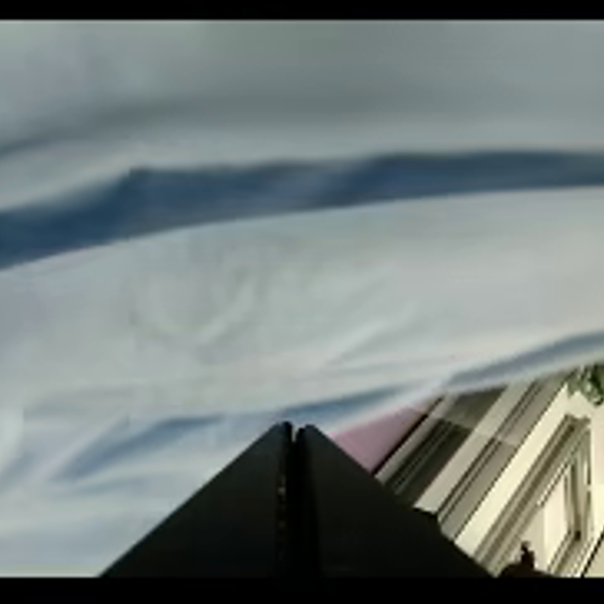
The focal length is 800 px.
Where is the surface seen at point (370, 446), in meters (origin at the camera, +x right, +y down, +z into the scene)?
(0.039, 0.083, 0.457)

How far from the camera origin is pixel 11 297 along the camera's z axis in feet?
0.85

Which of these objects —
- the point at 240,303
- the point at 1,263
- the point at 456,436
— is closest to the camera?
the point at 1,263

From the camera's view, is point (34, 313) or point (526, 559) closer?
point (34, 313)

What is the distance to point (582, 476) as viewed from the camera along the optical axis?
0.76m

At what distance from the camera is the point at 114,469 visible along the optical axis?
0.994ft

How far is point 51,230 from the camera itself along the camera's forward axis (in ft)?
0.88

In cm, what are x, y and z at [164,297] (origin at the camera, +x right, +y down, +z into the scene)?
(-5.5, -0.2, 31.5)

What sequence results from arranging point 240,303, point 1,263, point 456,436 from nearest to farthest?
point 1,263 < point 240,303 < point 456,436

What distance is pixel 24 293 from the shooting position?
264 mm

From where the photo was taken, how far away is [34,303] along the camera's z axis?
0.877ft

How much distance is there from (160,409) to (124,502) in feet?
0.13

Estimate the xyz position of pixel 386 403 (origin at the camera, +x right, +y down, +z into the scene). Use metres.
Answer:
(0.049, 0.059, 0.463)

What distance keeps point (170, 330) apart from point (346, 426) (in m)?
0.15

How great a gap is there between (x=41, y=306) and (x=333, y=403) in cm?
19.1

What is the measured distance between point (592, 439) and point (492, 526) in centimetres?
22.6

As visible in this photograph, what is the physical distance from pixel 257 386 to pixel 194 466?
49 millimetres

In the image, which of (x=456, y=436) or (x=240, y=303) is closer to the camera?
(x=240, y=303)

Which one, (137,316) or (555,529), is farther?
(555,529)

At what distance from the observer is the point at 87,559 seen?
29.7cm

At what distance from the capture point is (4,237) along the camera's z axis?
0.26m

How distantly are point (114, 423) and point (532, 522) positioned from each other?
18.38 inches

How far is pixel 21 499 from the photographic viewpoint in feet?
0.89
